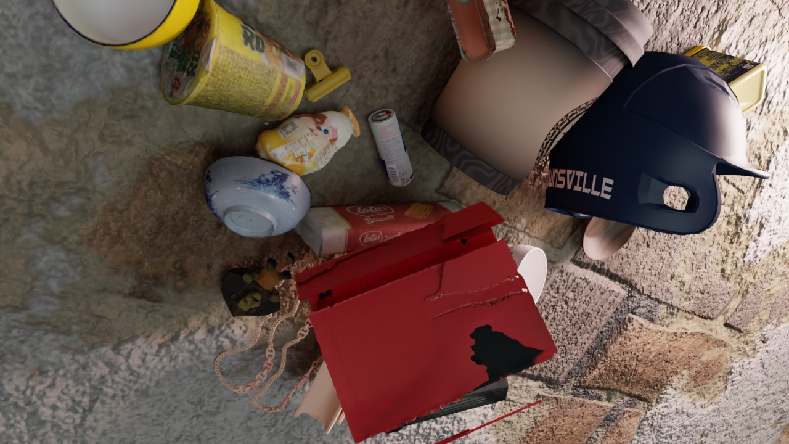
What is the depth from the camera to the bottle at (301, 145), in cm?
60.4
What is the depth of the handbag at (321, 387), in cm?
76.3
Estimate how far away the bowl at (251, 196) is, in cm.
58.6
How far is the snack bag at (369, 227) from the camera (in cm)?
70.1
